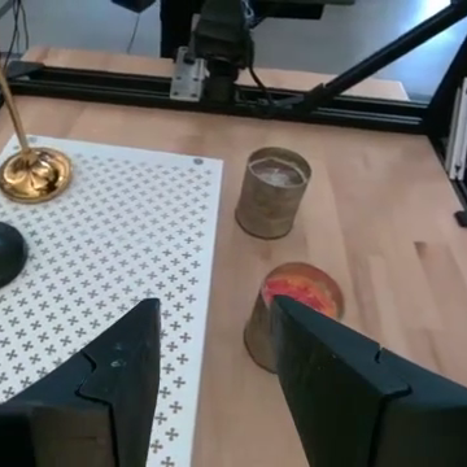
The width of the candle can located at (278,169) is 7.0 cm.
